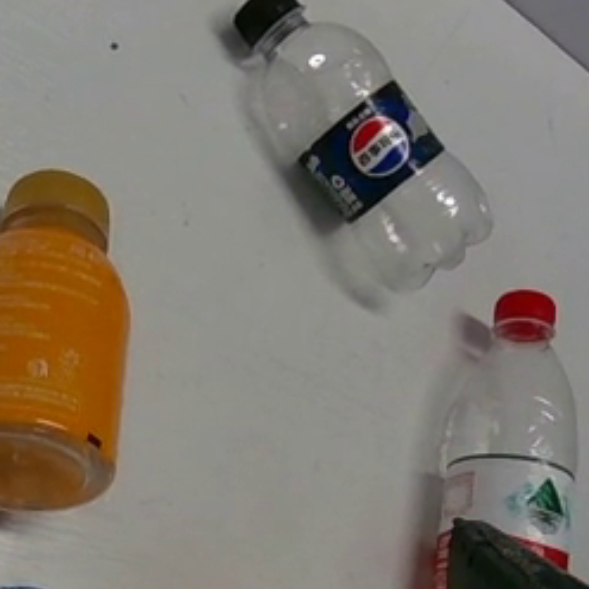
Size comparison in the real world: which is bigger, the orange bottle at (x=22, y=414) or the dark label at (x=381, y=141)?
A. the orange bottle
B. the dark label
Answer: A. the orange bottle
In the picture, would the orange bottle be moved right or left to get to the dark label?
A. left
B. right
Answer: B. right
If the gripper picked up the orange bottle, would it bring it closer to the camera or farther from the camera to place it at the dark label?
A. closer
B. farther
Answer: B. farther
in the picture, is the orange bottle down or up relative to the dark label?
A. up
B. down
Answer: B. down
